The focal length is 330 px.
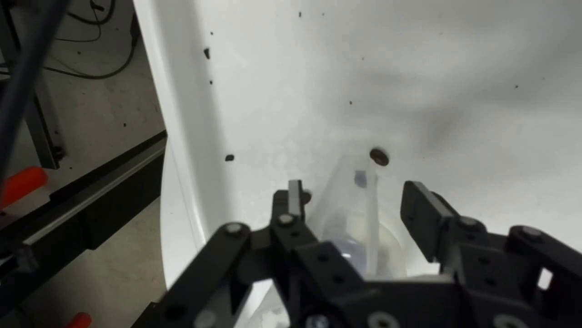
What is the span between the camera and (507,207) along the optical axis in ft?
0.620

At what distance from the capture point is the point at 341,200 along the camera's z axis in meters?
0.204

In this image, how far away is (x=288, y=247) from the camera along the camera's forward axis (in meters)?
0.108

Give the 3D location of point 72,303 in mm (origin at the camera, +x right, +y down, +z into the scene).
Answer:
(-1157, 738, 1773)

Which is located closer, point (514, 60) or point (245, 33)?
point (514, 60)

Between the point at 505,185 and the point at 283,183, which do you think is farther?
the point at 283,183

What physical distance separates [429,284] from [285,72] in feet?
0.446

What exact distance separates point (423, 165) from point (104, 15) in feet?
3.849

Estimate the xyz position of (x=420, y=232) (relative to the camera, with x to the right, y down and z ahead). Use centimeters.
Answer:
(5.6, 2.9, 14.5)

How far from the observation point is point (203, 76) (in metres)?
0.202

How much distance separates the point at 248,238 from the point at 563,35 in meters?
0.164

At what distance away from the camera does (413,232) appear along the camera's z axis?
0.153 m

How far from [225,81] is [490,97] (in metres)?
0.146

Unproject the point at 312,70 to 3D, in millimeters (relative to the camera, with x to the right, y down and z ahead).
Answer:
(12, -52, 186)

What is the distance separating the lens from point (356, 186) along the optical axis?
0.205m

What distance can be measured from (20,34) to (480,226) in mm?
1480

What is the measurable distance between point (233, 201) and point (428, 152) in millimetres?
134

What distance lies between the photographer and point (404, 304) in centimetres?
8.5

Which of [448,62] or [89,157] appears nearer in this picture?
[448,62]

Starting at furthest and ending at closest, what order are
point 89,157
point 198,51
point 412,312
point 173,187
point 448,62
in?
point 89,157, point 173,187, point 198,51, point 448,62, point 412,312

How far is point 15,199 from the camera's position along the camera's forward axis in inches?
12.40

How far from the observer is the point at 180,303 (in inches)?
3.25

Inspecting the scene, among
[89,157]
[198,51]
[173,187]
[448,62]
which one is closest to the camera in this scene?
[448,62]
